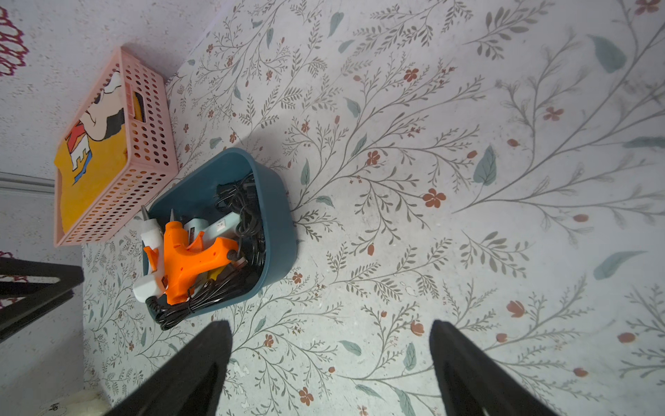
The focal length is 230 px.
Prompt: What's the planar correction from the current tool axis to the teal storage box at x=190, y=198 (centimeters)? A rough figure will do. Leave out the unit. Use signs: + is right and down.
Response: [-22, 6]

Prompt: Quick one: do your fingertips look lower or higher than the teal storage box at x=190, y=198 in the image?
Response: lower

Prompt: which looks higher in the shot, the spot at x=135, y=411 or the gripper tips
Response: the gripper tips

